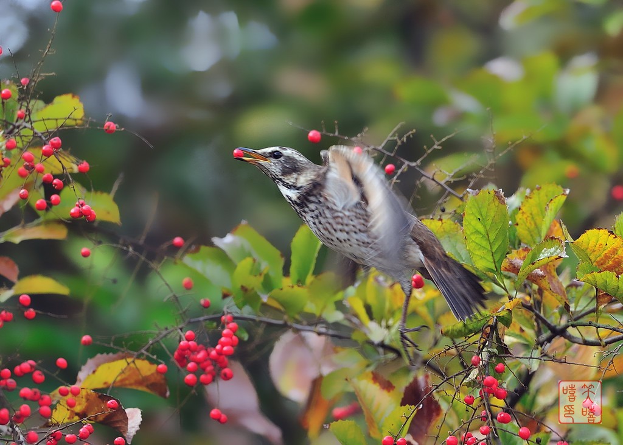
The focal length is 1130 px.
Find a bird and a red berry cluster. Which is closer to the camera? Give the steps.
Bird: pixel (366, 220), depth ≈ 90.3 cm
Red berry cluster: pixel (489, 391), depth ≈ 81.1 cm
Depths: 81.1 < 90.3
Answer: red berry cluster
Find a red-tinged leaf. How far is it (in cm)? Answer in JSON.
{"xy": [122, 374], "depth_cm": 97.6}
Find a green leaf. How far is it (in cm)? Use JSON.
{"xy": [487, 230], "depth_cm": 86.0}
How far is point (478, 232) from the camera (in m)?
0.862
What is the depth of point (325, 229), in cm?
91.4
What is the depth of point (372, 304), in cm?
106.3
